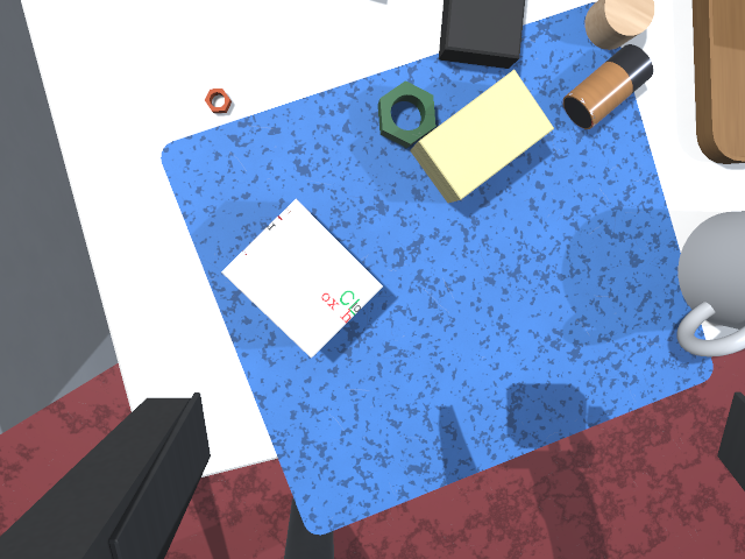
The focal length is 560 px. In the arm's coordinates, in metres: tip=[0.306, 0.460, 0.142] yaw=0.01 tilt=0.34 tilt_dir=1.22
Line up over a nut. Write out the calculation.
Nut: at (418, 101)
Where the gripper would land: (365, 284)
Gap right in the image ≈ 0.035 m
Gap up in the image ≈ 0.109 m
Image right, in the arm's axes = (cos(yaw), sin(yaw)) = (cos(0.01), sin(0.01)) = (1.000, 0.010)
Image up, in the arm's axes = (-sin(yaw), cos(yaw)) = (-0.010, 1.000)
Move = gap right · image right + gap up · image up = 0.035 · (1.000, 0.010) + 0.109 · (-0.010, 1.000) = (0.034, 0.109) m
New position = tip + move = (0.306, 0.460) + (0.034, 0.109) = (0.340, 0.569) m
Length of the move = √(0.034² + 0.109²) = 0.114 m
Already lined up (within 0.02 m)? 0.114 ≥ 0.02, so no
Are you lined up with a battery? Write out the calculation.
Battery: at (608, 86)
Where the gripper would land: (365, 284)
Gap right in the image ≈ 0.148 m
Gap up in the image ≈ 0.117 m
Image right, in the arm's axes = (cos(yaw), sin(yaw)) = (cos(0.01), sin(0.01)) = (1.000, 0.010)
Image up, in the arm's axes = (-sin(yaw), cos(yaw)) = (-0.010, 1.000)
Move = gap right · image right + gap up · image up = 0.148 · (1.000, 0.010) + 0.117 · (-0.010, 1.000) = (0.147, 0.118) m
New position = tip + move = (0.306, 0.460) + (0.147, 0.118) = (0.453, 0.578) m
Length of the move = √(0.147² + 0.118²) = 0.189 m
Lined up (within 0.02 m)? 0.189 ≥ 0.02, so no
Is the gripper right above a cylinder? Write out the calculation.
Cylinder: at (617, 21)
Where the gripper would land: (365, 284)
Gap right in the image ≈ 0.154 m
Gap up in the image ≈ 0.154 m
Image right, in the arm's axes = (cos(yaw), sin(yaw)) = (cos(0.01), sin(0.01)) = (1.000, 0.010)
Image up, in the arm's axes = (-sin(yaw), cos(yaw)) = (-0.010, 1.000)
Move = gap right · image right + gap up · image up = 0.154 · (1.000, 0.010) + 0.154 · (-0.010, 1.000) = (0.152, 0.156) m
New position = tip + move = (0.306, 0.460) + (0.152, 0.156) = (0.458, 0.616) m
Length of the move = √(0.152² + 0.156²) = 0.218 m
Lined up (within 0.02 m)? 0.218 ≥ 0.02, so no
